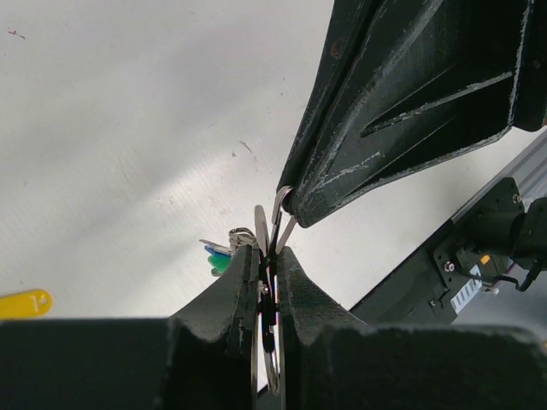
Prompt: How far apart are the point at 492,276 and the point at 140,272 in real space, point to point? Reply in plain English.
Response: 20.0 inches

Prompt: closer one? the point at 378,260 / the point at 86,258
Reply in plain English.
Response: That would be the point at 86,258.

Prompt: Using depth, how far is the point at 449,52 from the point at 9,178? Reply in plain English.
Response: It's about 13.0 inches.

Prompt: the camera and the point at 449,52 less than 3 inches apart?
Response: Nope

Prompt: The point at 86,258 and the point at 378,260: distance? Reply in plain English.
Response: Around 12.9 inches, point to point.

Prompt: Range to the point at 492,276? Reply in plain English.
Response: It's about 22.0 inches away.

